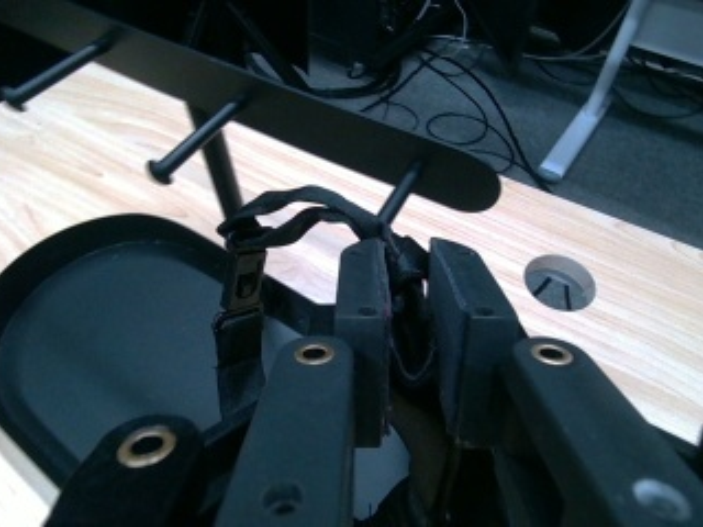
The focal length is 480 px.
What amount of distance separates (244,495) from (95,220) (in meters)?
0.343

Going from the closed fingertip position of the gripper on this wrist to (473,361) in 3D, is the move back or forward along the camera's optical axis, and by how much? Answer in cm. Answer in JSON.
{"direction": "back", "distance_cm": 3.5}

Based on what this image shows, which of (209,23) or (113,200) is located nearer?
(113,200)

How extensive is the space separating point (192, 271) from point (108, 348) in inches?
2.89

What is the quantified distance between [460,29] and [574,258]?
169.9cm

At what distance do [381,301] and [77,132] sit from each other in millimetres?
474

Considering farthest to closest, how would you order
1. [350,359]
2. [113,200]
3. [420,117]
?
[420,117], [113,200], [350,359]

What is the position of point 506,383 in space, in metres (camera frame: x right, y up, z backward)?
(0.024, -0.018, -0.072)

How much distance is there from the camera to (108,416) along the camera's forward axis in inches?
11.08

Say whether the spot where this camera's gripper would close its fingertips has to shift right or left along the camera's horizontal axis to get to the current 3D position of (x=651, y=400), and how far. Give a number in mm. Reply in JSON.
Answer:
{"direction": "right", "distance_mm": 168}

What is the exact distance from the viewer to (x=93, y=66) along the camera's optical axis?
0.527 meters

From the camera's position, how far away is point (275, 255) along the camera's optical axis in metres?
0.356

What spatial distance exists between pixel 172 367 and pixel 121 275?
8.9cm

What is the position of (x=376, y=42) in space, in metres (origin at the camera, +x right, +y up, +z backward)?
(0.085, 0.731, -1.574)

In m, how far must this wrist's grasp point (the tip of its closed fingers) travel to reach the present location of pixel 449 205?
0.049

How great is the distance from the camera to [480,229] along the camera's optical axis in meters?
0.368

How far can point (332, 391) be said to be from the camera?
64mm

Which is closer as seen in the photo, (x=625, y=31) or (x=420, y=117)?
(x=625, y=31)

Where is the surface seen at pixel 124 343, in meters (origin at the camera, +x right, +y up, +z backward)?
(-0.146, -0.052, -0.311)

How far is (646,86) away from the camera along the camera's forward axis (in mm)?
1631

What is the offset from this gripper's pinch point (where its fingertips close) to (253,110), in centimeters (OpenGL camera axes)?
(-4.6, 5.9, -5.2)

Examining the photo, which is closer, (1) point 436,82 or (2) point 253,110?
(2) point 253,110

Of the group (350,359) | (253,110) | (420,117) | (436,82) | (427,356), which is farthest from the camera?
(436,82)

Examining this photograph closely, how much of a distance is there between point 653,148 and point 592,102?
0.234 meters

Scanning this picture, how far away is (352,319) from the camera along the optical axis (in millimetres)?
77

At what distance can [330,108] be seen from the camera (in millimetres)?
146

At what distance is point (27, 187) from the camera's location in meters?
0.409
